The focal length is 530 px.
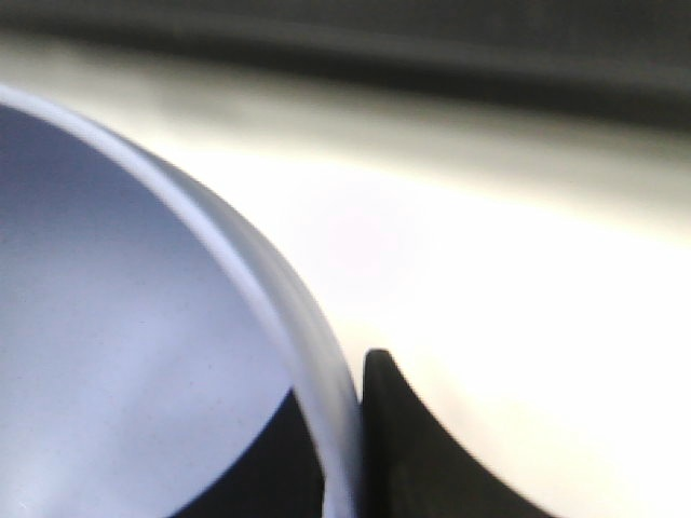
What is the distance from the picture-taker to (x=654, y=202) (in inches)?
11.85

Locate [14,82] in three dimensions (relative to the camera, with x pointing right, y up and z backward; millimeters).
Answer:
(-244, 121, -388)

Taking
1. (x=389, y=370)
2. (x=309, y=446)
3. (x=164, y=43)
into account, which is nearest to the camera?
(x=309, y=446)

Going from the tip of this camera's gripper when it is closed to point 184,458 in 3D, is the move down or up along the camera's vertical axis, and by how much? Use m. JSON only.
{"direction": "down", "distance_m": 0.027}

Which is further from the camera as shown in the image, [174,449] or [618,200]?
[618,200]

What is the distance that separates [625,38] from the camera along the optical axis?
23.4 centimetres

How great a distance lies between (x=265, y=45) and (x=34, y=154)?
16.7 centimetres

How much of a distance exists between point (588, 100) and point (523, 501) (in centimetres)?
20.9

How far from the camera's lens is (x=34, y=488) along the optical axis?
0.15m

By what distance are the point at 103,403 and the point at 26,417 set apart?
22 millimetres

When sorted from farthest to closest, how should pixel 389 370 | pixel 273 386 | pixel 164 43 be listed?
pixel 164 43, pixel 273 386, pixel 389 370

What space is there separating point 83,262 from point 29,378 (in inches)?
1.44

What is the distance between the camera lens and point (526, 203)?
1.054 feet

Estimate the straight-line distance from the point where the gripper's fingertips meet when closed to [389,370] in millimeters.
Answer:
18

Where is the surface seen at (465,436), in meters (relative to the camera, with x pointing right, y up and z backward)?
(0.087, -0.141, -0.396)

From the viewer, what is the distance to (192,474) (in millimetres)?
147

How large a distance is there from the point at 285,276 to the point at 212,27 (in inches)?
7.79

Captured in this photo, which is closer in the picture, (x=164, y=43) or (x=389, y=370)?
(x=389, y=370)

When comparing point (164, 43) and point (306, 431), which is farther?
point (164, 43)

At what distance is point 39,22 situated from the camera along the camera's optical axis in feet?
0.96

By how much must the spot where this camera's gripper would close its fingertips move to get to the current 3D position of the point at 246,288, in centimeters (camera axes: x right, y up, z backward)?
(-2.5, 2.2, -0.8)

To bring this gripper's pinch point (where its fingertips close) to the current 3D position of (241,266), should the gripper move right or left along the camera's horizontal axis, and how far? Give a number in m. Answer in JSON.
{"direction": "left", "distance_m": 0.026}

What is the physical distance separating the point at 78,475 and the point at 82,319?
0.04 m

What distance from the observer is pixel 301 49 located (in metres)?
0.26

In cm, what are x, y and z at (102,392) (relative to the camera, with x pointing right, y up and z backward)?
(-7.1, -4.1, -15.3)

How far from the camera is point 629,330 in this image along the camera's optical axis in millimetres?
332

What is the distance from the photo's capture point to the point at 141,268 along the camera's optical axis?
14.8cm
